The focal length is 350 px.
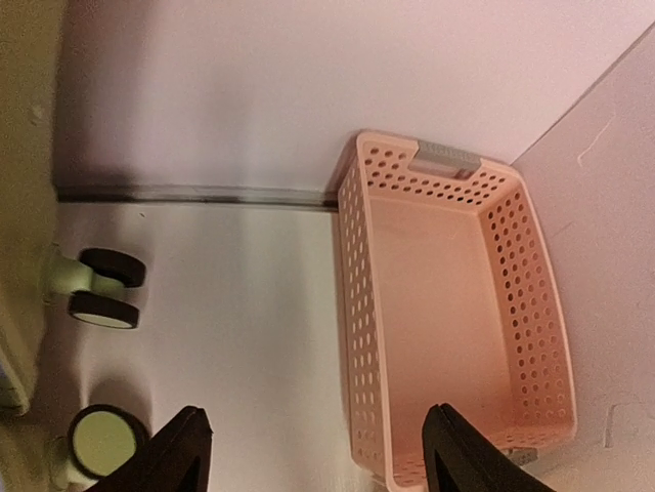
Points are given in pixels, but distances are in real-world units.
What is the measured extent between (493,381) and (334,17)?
14.39 inches

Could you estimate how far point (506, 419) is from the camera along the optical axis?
0.309m

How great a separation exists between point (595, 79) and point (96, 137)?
46.5 cm

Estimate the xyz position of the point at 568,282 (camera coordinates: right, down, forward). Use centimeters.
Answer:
(24.9, 3.6, 29.1)

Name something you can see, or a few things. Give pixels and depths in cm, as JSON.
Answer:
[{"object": "wheels", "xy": [103, 292], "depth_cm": 22.0}]

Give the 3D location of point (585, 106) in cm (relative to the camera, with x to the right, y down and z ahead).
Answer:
(26.7, -14.1, 26.5)

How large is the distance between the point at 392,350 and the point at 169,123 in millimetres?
281

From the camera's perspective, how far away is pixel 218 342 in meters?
0.277

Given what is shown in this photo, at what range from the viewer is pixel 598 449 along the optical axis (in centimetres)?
21.1

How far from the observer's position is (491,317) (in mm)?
362

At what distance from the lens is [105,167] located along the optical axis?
28.9 cm

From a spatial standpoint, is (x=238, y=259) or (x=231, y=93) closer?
(x=231, y=93)

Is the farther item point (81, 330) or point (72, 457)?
point (81, 330)

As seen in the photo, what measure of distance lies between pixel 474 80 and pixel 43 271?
0.347 meters

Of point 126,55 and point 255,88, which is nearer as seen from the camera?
point 126,55

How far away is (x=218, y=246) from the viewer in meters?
0.313

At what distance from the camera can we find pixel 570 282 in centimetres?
28.9

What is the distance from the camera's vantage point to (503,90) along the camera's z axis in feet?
0.863
